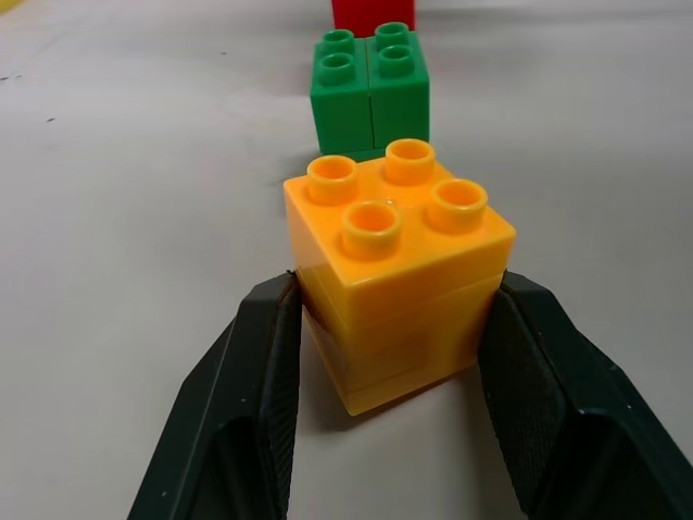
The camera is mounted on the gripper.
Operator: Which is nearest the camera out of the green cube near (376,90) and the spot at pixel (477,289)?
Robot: The spot at pixel (477,289).
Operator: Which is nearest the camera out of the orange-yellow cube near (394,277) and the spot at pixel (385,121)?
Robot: The orange-yellow cube near (394,277).
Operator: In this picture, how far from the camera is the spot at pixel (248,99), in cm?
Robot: Roughly 19.4 centimetres from the viewpoint.
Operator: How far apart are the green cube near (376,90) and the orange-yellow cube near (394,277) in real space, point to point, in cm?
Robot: Roughly 7.1 centimetres.
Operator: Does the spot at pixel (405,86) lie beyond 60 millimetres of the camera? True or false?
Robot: True.
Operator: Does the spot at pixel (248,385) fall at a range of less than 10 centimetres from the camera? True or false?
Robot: True.
